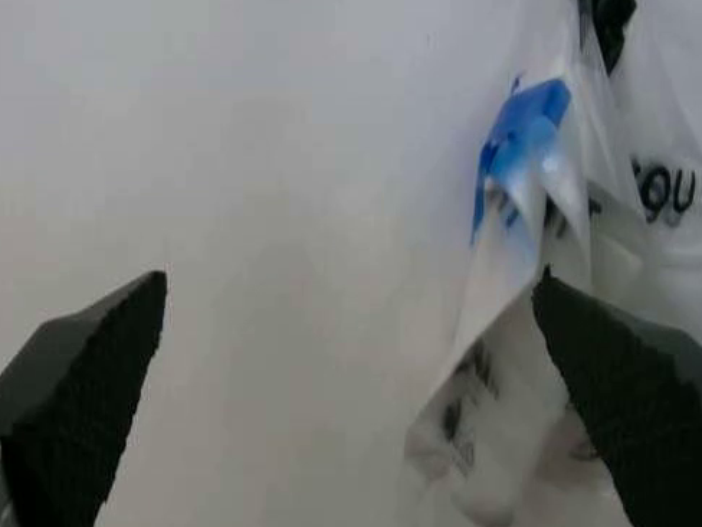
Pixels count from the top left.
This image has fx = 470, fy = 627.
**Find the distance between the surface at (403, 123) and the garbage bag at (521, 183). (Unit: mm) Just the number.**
136

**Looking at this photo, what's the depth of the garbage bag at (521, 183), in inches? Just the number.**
15.6

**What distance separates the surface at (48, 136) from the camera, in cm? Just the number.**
45.9

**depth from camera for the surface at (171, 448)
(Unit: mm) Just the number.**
537

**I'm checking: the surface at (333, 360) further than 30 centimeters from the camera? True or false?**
True

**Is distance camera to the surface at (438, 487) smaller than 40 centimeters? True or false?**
False

